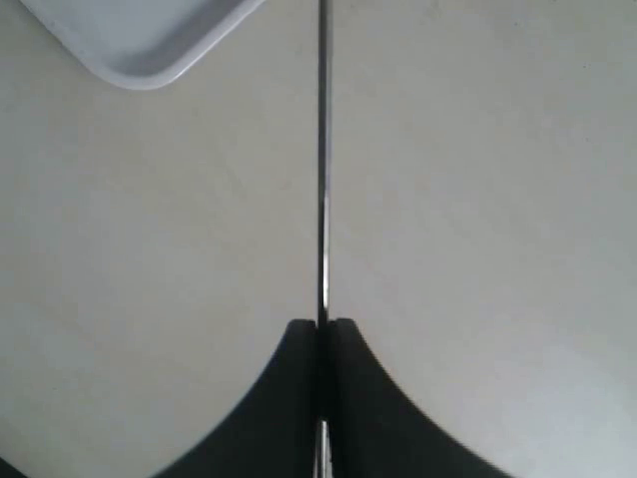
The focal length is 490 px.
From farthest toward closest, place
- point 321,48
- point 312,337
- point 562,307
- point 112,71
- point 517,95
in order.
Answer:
point 562,307 > point 517,95 > point 321,48 > point 112,71 > point 312,337

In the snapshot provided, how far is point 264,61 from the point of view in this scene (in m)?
0.256

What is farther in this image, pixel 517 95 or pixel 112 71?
pixel 517 95

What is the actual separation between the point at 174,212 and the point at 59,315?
0.254 feet

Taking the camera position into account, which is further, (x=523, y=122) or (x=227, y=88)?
(x=523, y=122)

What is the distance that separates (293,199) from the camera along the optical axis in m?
0.270

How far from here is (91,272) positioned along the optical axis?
25.6 cm

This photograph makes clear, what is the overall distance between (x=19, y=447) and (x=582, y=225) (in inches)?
13.38

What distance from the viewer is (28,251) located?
0.249 metres

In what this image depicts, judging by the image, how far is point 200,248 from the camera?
26.4cm

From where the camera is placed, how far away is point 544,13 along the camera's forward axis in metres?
0.281

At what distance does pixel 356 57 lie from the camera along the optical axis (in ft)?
0.869

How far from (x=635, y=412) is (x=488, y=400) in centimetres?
10.8

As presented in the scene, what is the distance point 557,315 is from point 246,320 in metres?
0.191

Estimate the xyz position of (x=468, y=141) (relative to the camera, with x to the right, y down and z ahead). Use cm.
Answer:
(8.6, -5.6, 28.3)

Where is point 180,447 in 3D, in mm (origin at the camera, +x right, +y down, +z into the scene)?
(-76, 114, 278)

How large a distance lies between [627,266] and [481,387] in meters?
0.120

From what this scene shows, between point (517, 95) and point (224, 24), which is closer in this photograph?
point (224, 24)

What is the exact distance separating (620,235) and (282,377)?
29.5 centimetres

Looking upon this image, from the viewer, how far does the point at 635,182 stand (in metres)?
0.307

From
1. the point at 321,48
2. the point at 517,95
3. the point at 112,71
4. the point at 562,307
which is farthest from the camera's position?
the point at 562,307

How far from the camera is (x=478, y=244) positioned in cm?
29.3

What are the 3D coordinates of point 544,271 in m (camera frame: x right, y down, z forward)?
(0.137, 0.019, 0.304)
